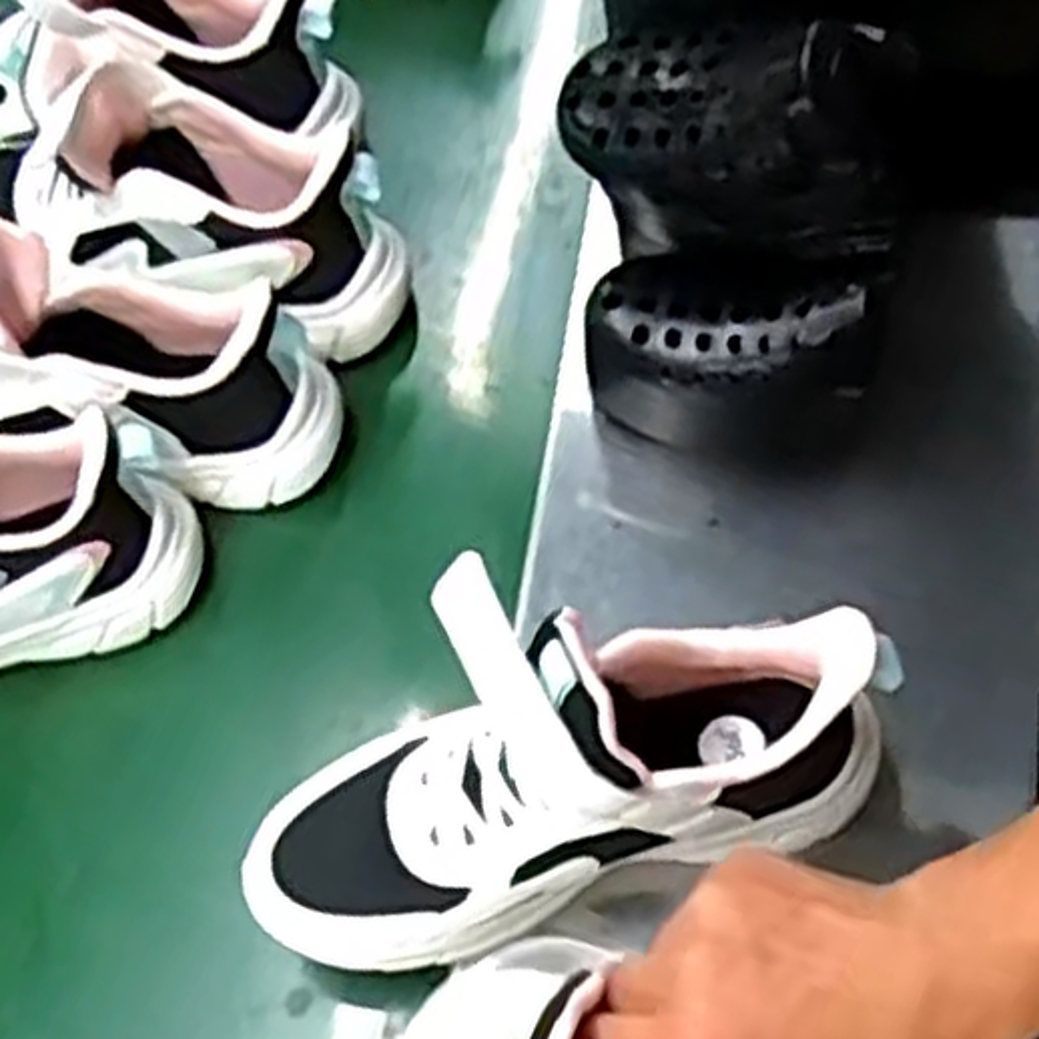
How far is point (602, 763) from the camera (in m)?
0.498
